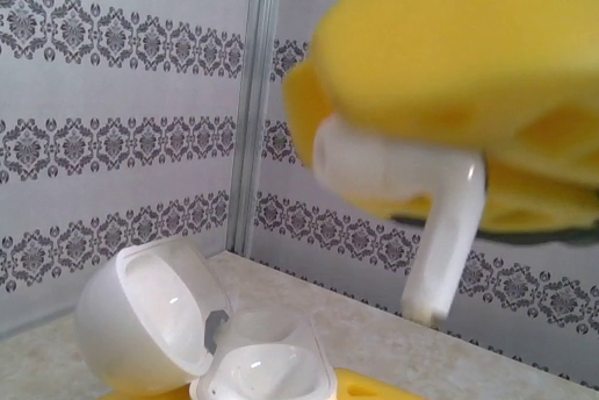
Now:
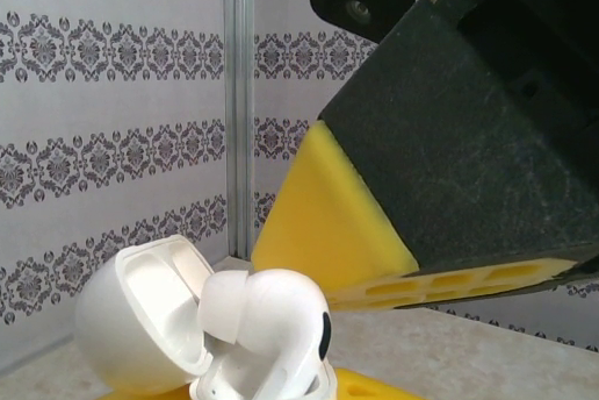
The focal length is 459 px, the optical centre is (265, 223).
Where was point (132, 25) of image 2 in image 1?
[159, 17]
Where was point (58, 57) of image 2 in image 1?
[86, 41]
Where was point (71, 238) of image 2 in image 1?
[77, 216]
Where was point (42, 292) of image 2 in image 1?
[44, 264]
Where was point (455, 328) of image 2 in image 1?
[437, 343]
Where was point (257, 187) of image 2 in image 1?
[260, 187]
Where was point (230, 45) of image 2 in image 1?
[250, 47]
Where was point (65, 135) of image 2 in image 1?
[84, 116]
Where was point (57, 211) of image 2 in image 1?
[67, 188]
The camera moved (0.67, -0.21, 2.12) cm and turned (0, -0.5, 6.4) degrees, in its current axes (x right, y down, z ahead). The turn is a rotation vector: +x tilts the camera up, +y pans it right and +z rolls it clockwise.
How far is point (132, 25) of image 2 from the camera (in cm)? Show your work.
Match in image 1: (159, 17)
Lens distortion: small
With the camera's turn undone = (159, 17) rotated by (0, 0.5, -6.4) degrees = (141, 30)
Disparity in x = 141 - 132 = 9 px, too small to triangulate
Depth ≈ 59.7 cm
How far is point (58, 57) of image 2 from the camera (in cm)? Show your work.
Match in image 1: (86, 41)
Lens distortion: small
With the camera's turn undone = (86, 41) rotated by (0, 0.5, -6.4) degrees = (72, 62)
Disparity in x = 72 - 58 = 14 px
Pixels from centre = 72 - 265 = -193 px
Depth = (focal length * move right - pixels from centre * move ahead) / disparity = (459 * 0.67 - (-193) * 2.12) / 14 = (307.53 - (-409.16)) / 14 = 716.69 / 14 = 51.2 cm
